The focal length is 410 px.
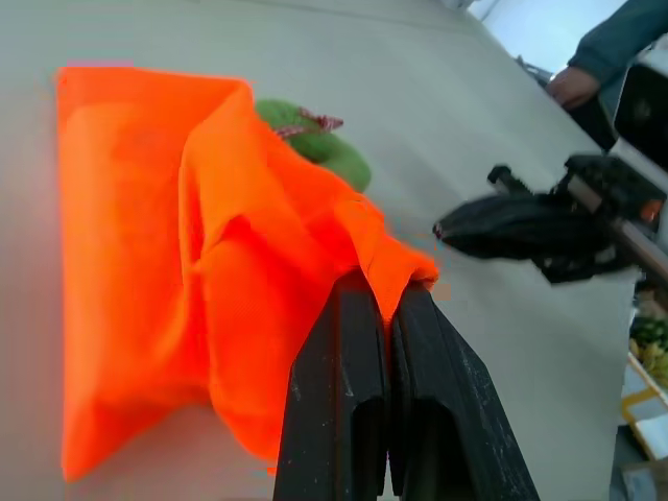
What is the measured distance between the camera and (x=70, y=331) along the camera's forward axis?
10.7 cm

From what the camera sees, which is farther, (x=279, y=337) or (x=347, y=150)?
(x=347, y=150)

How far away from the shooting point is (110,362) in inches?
3.88

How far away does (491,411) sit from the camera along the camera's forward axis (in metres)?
0.061

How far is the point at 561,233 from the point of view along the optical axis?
18.1 centimetres

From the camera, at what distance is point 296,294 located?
10.4 cm

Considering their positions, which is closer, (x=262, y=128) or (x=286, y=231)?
(x=286, y=231)

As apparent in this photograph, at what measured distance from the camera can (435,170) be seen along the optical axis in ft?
1.018

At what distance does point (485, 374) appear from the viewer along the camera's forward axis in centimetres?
6.7

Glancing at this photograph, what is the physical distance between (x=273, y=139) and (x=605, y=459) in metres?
0.250

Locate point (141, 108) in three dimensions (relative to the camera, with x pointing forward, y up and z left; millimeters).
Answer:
(152, 53, 72)

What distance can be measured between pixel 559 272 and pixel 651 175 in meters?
0.059

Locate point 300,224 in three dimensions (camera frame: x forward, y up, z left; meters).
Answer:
(0.105, 0.007, 0.009)

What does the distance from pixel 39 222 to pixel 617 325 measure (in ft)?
1.298

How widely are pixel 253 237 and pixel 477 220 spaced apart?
0.107m

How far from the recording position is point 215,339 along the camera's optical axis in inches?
3.90

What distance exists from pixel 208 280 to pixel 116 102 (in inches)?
3.77

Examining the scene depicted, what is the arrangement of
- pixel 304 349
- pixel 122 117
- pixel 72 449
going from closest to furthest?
pixel 304 349
pixel 72 449
pixel 122 117

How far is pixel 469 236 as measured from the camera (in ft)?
0.560

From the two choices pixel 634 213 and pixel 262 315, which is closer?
pixel 262 315

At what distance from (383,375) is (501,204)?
141mm

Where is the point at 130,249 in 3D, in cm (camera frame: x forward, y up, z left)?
(11.7, 0.0, 5.8)

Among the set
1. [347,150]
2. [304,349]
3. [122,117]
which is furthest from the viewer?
[347,150]
